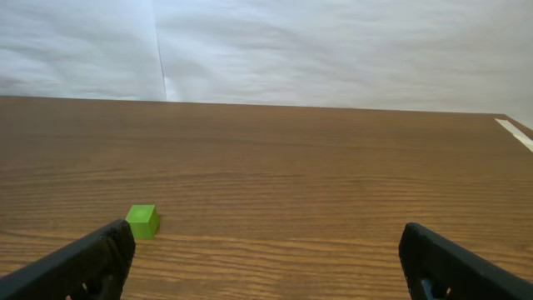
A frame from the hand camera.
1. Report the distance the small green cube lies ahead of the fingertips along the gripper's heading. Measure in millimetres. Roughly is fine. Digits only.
155
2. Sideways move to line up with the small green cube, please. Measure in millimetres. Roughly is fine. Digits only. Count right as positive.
-138
